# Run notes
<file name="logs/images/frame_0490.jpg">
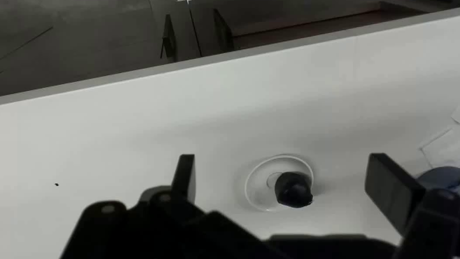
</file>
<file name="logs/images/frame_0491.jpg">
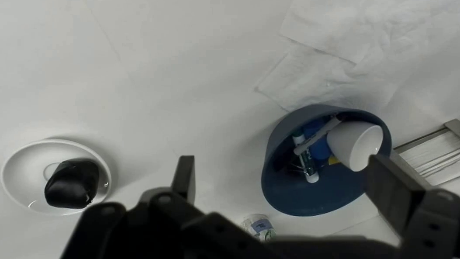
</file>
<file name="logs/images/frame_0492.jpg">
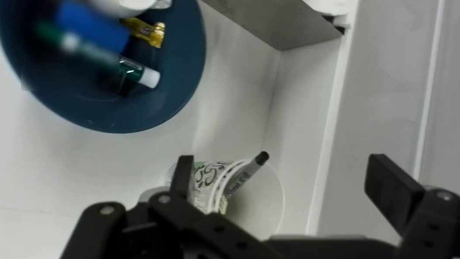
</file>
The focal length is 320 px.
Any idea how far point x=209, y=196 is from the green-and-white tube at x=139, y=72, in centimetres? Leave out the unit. 13.9
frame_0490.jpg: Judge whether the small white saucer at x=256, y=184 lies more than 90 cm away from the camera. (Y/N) N
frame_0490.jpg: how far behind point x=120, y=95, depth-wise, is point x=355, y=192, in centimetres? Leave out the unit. 14.8
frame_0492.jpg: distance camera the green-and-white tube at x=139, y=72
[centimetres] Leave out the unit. 30.9
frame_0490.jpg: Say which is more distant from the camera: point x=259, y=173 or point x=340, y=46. point x=259, y=173
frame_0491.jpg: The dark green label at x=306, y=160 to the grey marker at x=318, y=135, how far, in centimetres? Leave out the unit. 5.6
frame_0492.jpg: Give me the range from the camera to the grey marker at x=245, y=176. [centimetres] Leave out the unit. 27.4
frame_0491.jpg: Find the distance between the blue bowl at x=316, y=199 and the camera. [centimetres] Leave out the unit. 46.5
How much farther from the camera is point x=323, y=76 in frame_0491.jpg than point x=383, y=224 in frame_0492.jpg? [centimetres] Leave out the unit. 6.8
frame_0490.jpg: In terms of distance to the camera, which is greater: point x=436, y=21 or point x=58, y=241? point x=58, y=241
